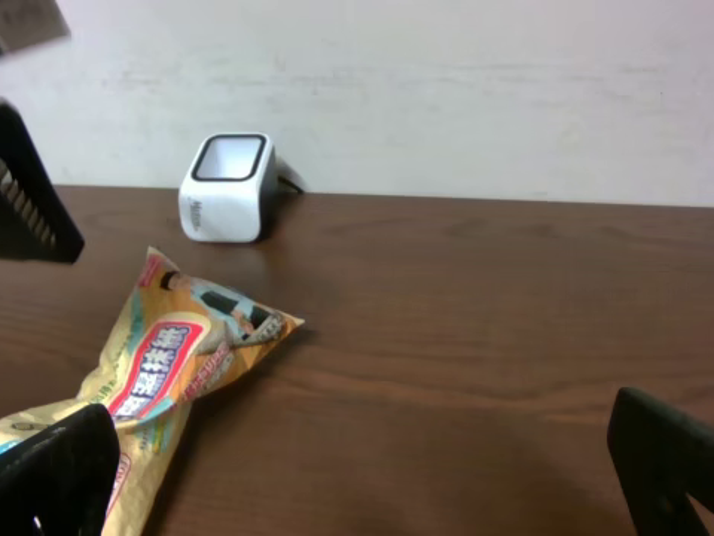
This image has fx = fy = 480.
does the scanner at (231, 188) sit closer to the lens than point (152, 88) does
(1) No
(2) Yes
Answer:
2
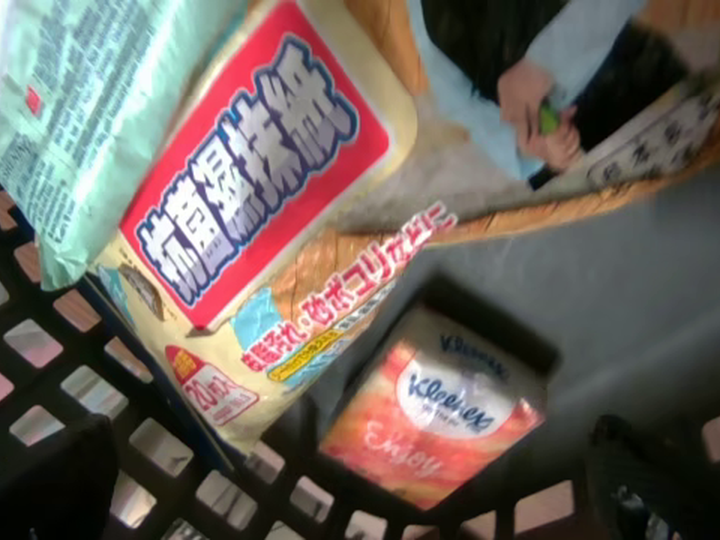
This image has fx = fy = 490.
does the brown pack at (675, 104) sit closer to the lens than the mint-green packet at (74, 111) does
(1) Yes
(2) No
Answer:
1
